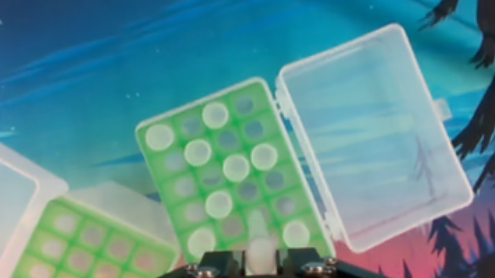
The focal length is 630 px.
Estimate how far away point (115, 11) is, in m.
0.523
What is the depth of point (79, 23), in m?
0.523
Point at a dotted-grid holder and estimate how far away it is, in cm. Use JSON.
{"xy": [225, 169], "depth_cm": 37.8}
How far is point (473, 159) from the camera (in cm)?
51.9
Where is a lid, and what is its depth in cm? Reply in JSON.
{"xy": [360, 108], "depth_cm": 52.0}
